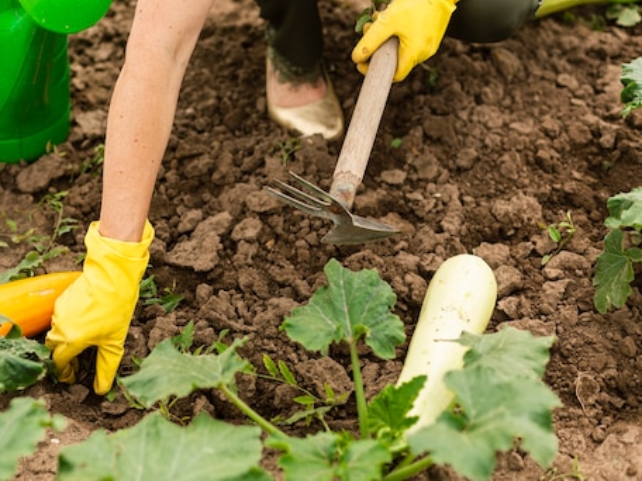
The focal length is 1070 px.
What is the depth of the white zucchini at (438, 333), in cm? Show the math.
Edge pixels: (471, 254), (411, 432)
Real size ≈ 38.5 cm
Size in pixels = √((471 − 411)² + (432 − 254)²) = 188 px
Distance = focal length × real size ÷ size in pixels = 1070 × 38.5 ÷ 188 = 219.1 cm
